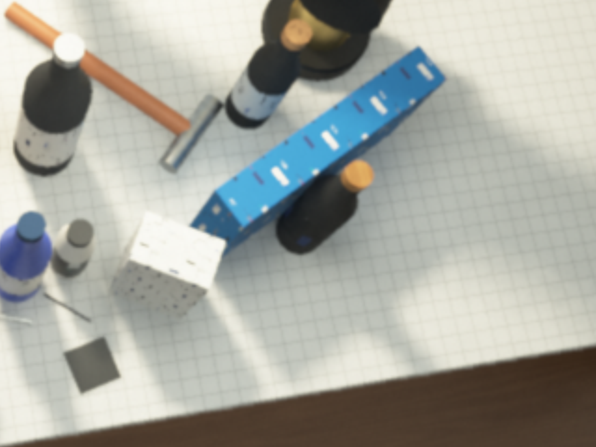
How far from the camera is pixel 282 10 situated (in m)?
1.573

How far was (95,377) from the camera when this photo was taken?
1.405 meters

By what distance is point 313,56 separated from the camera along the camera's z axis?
1.567 metres

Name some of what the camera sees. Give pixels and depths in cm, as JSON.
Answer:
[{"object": "bottle", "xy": [53, 110], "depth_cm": 127.1}, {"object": "tile", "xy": [92, 365], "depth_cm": 140.7}, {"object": "hammer", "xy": [131, 92], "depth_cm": 149.4}]

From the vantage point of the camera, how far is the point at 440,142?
162.3 centimetres

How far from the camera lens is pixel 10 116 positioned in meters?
1.466

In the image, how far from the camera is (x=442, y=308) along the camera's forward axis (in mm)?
1558
